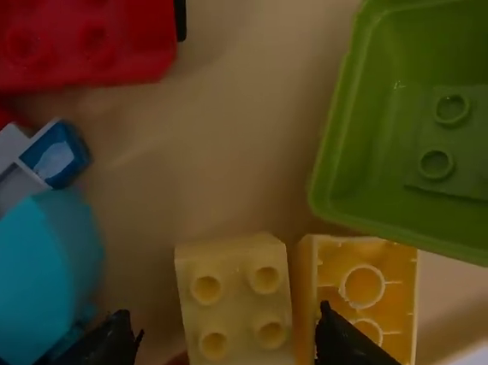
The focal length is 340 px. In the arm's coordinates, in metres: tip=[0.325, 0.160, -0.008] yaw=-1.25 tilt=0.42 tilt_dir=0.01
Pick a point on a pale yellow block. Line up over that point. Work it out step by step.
Pale yellow block: pixel (235, 303)
Spot straight below the gripper: (221, 325)
Gap right in the picture ≈ 0.004 m
Gap up in the picture ≈ 0.006 m
Picture right, in the arm's axes = (cos(yaw), sin(yaw)) = (cos(-1.25), sin(-1.25)) = (0.315, -0.949)
Picture up, in the arm's axes = (-sin(yaw), cos(yaw)) = (0.949, 0.315)
Move = gap right × picture right + gap up × picture up = 0.004 × (0.315, -0.949) + 0.006 × (0.949, 0.315) = (0.007, -0.002) m
Target = tip + move = (0.325, 0.160) + (0.007, -0.002) = (0.332, 0.158) m
Distance to move = √(0.007² + (-0.002)²) = 0.007 m
Lined up before the move (within 0.02 m)? 0.007 < 0.02, so yes
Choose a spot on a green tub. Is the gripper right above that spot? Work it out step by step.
Green tub: pixel (419, 189)
Spot straight below the gripper: (221, 325)
Gap right in the picture ≈ 0.064 m
Gap up in the picture ≈ 0.039 m
Picture right, in the arm's axes = (cos(yaw), sin(yaw)) = (cos(-1.25), sin(-1.25)) = (0.315, -0.949)
Picture up, in the arm's axes = (-sin(yaw), cos(yaw)) = (0.949, 0.315)
Move = gap right × picture right + gap up × picture up = 0.064 × (0.315, -0.949) + 0.039 × (0.949, 0.315) = (0.057, -0.048) m
Target = tip + move = (0.325, 0.160) + (0.057, -0.048) = (0.382, 0.112) m
Distance to move = √(0.057² + (-0.048)²) = 0.075 m
Lined up (within 0.02 m)? 0.075 ≥ 0.02, so no
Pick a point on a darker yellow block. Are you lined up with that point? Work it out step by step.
Darker yellow block: pixel (402, 291)
Spot straight below the gripper: (221, 325)
Gap right in the picture ≈ 0.057 m
Gap up in the picture ≈ 0.007 m
Picture right, in the arm's axes = (cos(yaw), sin(yaw)) = (cos(-1.25), sin(-1.25)) = (0.315, -0.949)
Picture up, in the arm's axes = (-sin(yaw), cos(yaw)) = (0.949, 0.315)
Move = gap right × picture right + gap up × picture up = 0.057 × (0.315, -0.949) + 0.007 × (0.949, 0.315) = (0.025, -0.052) m
Target = tip + move = (0.325, 0.160) + (0.025, -0.052) = (0.350, 0.108) m
Distance to move = √(0.025² + (-0.052)²) = 0.058 m
Lined up (within 0.02 m)? 0.058 ≥ 0.02, so no
